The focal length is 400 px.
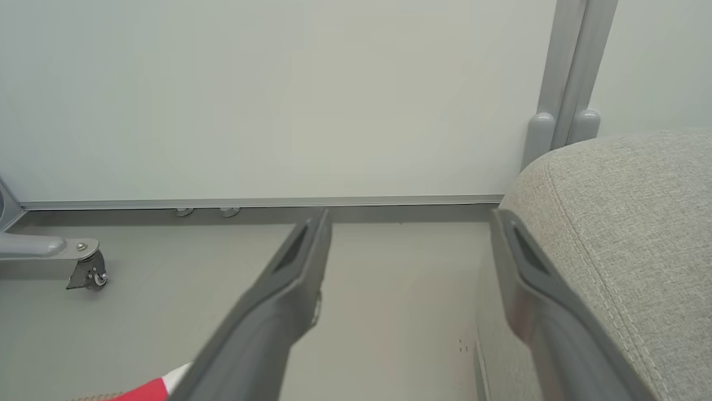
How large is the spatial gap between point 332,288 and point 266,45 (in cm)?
38.1

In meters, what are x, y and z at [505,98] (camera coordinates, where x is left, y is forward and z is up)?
(-0.224, 0.577, 0.153)

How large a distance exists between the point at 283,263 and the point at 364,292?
570mm

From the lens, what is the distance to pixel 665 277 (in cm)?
21.0

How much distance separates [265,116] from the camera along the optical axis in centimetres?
63.5

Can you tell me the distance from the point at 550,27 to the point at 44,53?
72.2cm

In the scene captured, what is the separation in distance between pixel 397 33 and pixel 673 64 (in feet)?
1.30

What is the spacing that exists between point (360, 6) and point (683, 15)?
1.415 feet

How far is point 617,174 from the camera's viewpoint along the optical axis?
28.3 cm

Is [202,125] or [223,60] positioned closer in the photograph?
[223,60]

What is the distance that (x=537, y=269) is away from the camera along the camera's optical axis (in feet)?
0.28

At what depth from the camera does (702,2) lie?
464 mm

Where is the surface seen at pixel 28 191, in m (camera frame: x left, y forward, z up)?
(0.600, 0.781, 0.017)

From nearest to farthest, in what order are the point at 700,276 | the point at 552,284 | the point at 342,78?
the point at 552,284 < the point at 700,276 < the point at 342,78

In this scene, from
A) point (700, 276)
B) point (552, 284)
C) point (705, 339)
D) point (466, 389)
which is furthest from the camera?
point (466, 389)

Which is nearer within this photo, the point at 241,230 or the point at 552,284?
the point at 552,284

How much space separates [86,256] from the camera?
0.68 meters

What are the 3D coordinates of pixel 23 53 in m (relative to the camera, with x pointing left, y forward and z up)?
(0.485, 0.609, 0.215)

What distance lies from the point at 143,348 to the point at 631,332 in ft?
2.07

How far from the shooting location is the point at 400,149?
64.6 centimetres

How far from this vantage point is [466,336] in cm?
56.5

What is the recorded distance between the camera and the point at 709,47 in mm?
496
